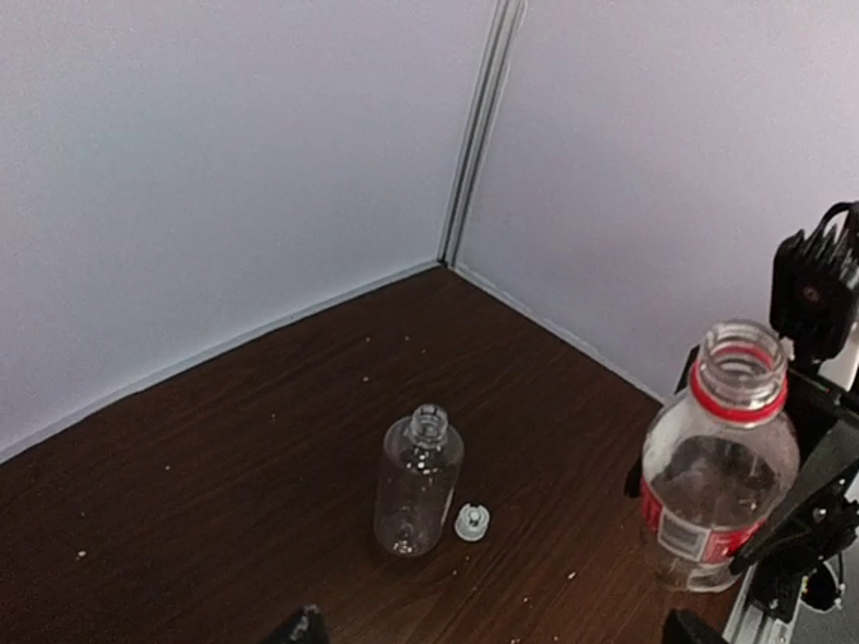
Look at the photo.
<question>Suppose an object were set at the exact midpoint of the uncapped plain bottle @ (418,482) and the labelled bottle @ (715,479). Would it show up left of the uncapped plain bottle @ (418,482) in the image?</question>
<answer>no</answer>
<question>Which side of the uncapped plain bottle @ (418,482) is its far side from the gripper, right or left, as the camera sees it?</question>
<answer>left</answer>
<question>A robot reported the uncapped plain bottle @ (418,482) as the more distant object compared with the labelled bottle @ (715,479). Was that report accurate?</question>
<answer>yes</answer>
